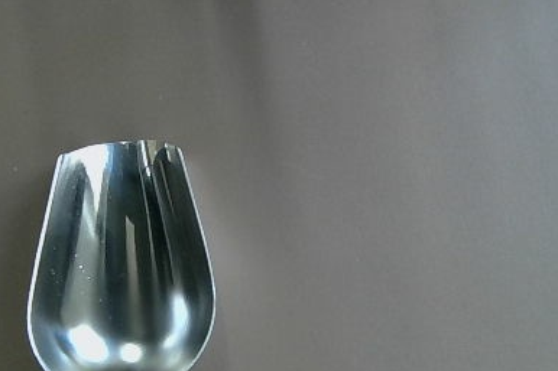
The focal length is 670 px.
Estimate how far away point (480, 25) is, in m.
0.387
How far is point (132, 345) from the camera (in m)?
0.345
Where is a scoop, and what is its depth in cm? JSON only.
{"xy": [122, 286], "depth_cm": 35.4}
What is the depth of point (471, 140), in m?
0.379
